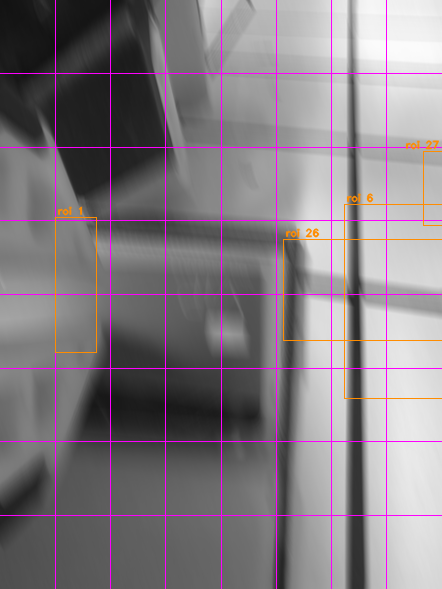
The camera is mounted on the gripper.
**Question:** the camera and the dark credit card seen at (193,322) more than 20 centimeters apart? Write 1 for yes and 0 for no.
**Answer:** 0

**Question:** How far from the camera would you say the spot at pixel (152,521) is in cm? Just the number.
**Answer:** 7.6

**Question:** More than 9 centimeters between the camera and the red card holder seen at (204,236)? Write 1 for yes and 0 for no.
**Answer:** 1

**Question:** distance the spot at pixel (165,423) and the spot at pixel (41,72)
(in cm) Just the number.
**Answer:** 9.6

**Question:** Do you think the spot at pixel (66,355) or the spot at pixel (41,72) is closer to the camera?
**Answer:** spot at pixel (66,355)

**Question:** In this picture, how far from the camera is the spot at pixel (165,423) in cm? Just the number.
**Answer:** 9.0

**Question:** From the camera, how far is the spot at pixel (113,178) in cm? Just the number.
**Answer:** 11.2

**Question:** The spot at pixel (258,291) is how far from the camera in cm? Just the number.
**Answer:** 11.2

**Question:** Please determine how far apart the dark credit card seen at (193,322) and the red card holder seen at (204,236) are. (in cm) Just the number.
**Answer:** 4.3

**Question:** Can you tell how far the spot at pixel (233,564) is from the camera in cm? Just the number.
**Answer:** 7.1

